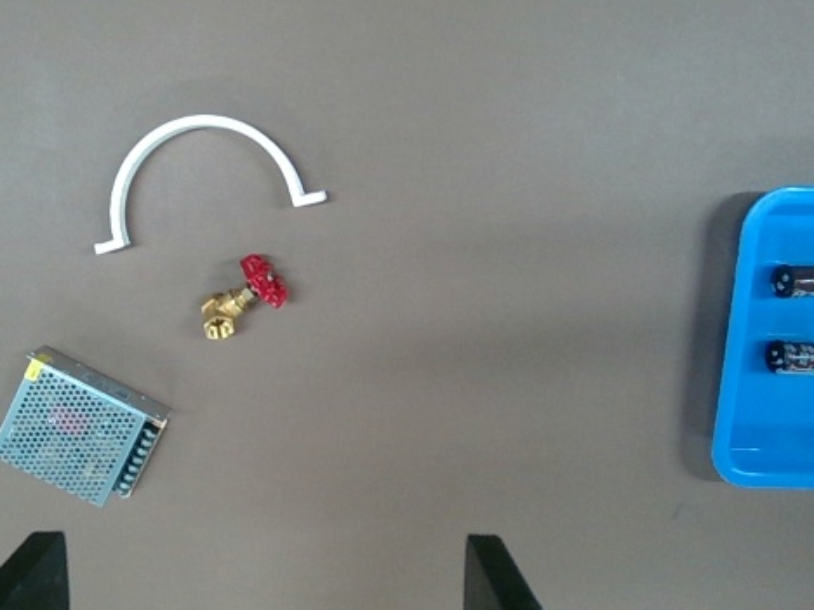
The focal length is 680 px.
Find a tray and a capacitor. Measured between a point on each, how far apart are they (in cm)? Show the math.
Tray: at (740, 343), depth ≈ 57.3 cm
Capacitor: at (804, 353), depth ≈ 57.7 cm
Gap across the image ≈ 6.0 cm
Depth gap = 57.7 - 57.3 = 0.4 cm
Distance = √(gap across the image² + depth gap²) = √(6.0² + 0.4²) = 6.0 cm
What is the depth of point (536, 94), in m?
0.566
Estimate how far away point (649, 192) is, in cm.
58.1
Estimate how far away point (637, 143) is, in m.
0.574
